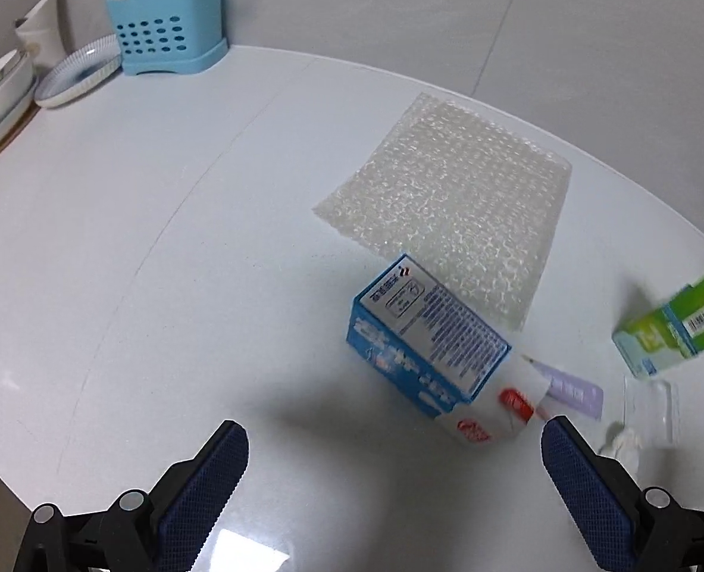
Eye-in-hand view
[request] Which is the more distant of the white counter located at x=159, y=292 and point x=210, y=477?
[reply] The white counter located at x=159, y=292
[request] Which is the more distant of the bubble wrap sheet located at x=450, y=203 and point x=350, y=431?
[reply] The bubble wrap sheet located at x=450, y=203
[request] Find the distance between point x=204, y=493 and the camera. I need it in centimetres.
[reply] 8cm
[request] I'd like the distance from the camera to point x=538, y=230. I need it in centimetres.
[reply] 29cm
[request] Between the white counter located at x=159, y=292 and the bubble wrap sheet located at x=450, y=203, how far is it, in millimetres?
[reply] 242mm
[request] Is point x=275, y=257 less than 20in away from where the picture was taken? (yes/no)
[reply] Yes
